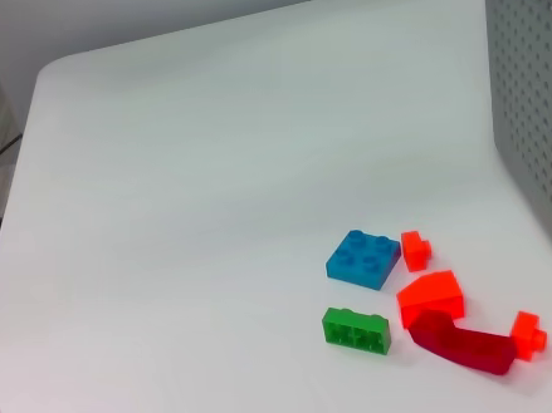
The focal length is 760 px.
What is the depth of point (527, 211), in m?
0.440
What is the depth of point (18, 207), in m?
0.534
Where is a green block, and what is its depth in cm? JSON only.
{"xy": [364, 332], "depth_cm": 36.6}
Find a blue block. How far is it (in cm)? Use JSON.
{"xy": [364, 259], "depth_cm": 41.4}
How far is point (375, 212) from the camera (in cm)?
46.2
